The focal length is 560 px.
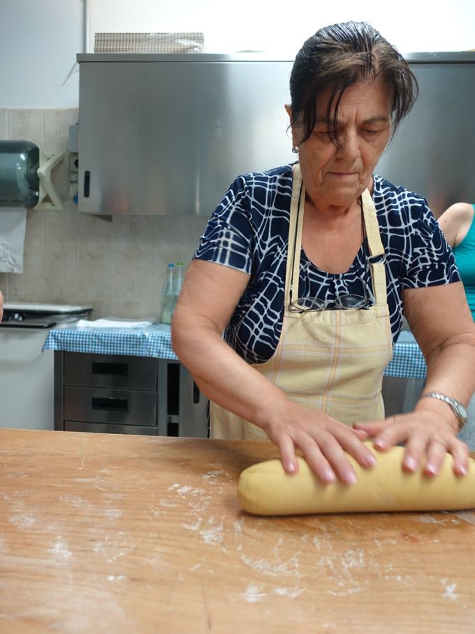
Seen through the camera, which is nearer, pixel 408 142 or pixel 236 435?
pixel 236 435

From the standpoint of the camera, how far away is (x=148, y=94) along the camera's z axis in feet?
8.68

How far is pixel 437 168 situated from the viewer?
8.45 ft

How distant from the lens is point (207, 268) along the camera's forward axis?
97cm

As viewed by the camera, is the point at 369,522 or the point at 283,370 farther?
the point at 283,370

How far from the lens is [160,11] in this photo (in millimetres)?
2984

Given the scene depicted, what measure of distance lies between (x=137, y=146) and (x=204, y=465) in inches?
84.4

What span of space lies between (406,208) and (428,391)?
0.36 meters

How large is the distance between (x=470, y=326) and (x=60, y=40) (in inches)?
115

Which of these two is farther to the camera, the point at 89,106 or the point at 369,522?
the point at 89,106

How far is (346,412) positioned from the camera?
1086 mm

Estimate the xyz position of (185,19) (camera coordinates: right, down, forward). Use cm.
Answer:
(-28, -159, 297)

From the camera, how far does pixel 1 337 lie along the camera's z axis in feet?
8.76

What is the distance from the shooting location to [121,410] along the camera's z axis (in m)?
2.60

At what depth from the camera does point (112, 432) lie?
2.60 meters

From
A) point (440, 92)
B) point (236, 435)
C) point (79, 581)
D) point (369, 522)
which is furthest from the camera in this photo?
point (440, 92)

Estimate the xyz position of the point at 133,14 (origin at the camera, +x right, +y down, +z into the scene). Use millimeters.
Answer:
(-559, -1630, 2994)

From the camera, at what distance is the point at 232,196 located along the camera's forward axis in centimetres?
103

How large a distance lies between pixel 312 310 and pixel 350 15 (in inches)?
98.0

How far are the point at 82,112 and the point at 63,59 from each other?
63cm

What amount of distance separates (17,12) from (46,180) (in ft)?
3.19

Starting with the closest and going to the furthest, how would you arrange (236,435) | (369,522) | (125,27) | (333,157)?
1. (369,522)
2. (333,157)
3. (236,435)
4. (125,27)

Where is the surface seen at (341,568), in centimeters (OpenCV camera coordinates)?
(11, 27, 59)
